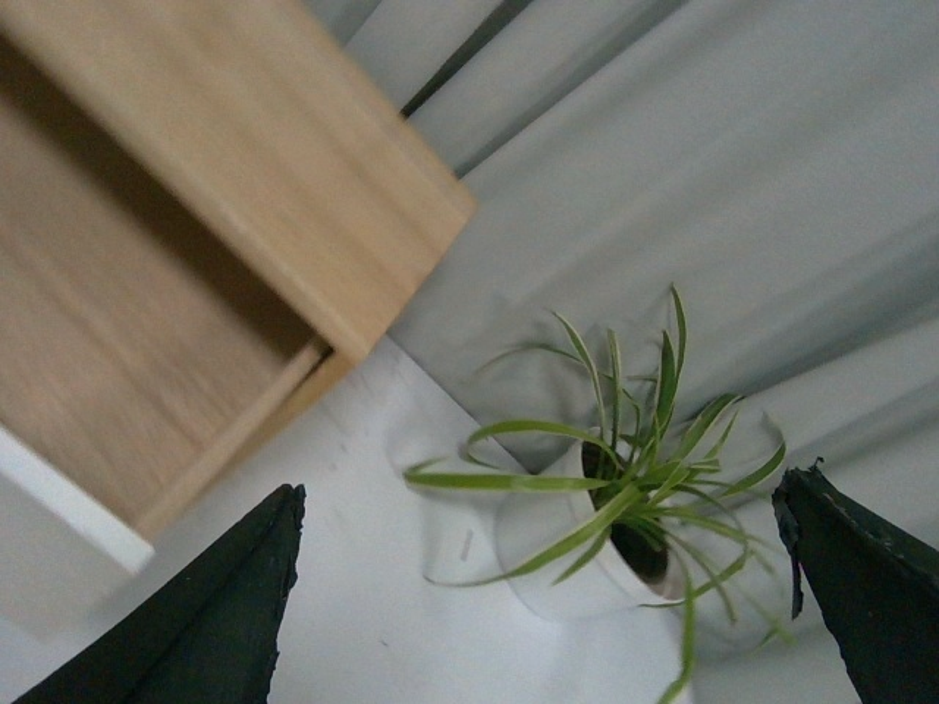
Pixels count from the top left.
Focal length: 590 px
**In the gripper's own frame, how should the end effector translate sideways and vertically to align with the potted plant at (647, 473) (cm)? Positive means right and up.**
(14.4, -26.6)

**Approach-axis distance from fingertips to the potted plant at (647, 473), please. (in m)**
0.310

